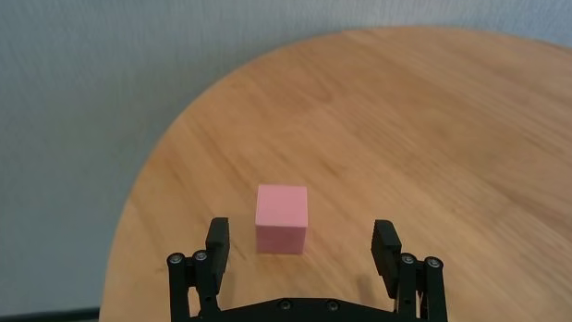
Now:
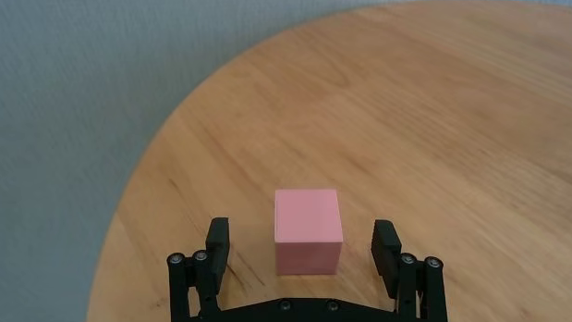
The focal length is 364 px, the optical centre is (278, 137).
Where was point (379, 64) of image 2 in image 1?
[359, 83]
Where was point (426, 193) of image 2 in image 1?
[383, 195]
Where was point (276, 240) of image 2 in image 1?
[256, 223]
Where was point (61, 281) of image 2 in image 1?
[60, 266]
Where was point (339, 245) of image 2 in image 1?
[305, 229]
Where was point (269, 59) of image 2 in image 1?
[264, 74]
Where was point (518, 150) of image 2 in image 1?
[465, 164]
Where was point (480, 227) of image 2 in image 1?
[422, 224]
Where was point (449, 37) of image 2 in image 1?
[423, 62]
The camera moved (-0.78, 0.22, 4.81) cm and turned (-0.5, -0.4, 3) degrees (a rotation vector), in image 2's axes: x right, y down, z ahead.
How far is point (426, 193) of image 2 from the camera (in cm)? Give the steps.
Same point in image 1: (383, 195)
Lens distortion: small
Without the rotation = (383, 195) rotated by (0.5, 0.4, -3) degrees = (388, 186)
Disparity in x = 388 - 426 = -38 px
Pixels from centre = 388 - 278 = 110 px
Depth = (focal length · move right - pixels from centre · move ahead) / disparity = (364 · (-0.78) - 110 · 4.81) / (-38) = (-283.92 - 529.1) / (-38) = -813.02 / (-38) = 21.4 cm
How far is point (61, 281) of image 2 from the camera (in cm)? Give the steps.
Same point in image 1: (60, 266)
Lens distortion: small
Without the rotation = (60, 266) rotated by (0.5, 0.4, -3) degrees = (71, 273)
Disparity in x = 71 - 61 = 10 px
Pixels from centre = 71 - 278 = -207 px
Depth = (focal length · move right - pixels from centre · move ahead) / disparity = (364 · (-0.78) - (-207) · 4.81) / 10 = (-283.92 - (-995.67)) / 10 = 711.75 / 10 = 71.2 cm
